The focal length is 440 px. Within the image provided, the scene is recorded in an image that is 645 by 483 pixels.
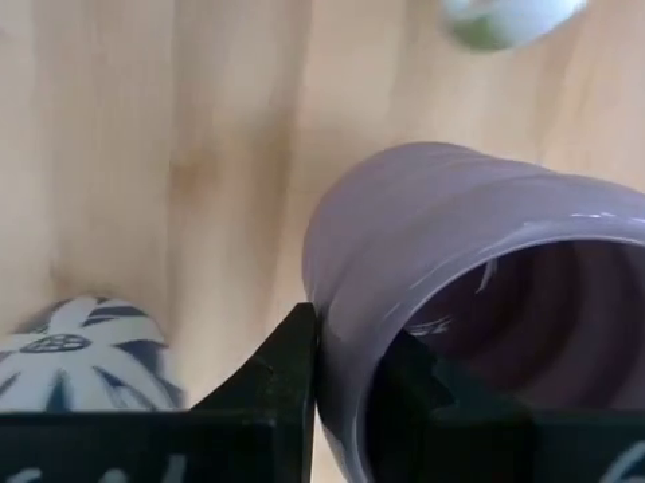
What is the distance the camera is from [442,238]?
0.077 m

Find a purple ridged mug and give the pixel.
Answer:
[500,269]

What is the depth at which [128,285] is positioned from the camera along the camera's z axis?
17.9 cm

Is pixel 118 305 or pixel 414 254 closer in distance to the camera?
pixel 414 254

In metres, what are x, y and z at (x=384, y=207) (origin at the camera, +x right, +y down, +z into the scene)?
(0.014, -0.008, 0.099)

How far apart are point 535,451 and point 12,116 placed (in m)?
0.177

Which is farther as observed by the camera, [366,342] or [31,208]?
[31,208]

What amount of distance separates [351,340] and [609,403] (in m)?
0.081

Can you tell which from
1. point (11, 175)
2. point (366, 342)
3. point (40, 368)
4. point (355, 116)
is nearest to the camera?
point (366, 342)

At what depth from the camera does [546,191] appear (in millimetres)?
80

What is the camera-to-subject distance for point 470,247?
75 mm

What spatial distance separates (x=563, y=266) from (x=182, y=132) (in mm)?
139

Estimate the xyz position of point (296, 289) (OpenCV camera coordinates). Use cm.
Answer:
(-1.3, 2.3, 20.8)

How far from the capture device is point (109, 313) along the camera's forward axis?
16.0 centimetres

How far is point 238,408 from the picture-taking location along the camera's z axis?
0.057 meters

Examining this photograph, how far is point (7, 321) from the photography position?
16.6 centimetres

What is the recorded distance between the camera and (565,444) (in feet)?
0.122

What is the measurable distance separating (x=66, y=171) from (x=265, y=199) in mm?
78
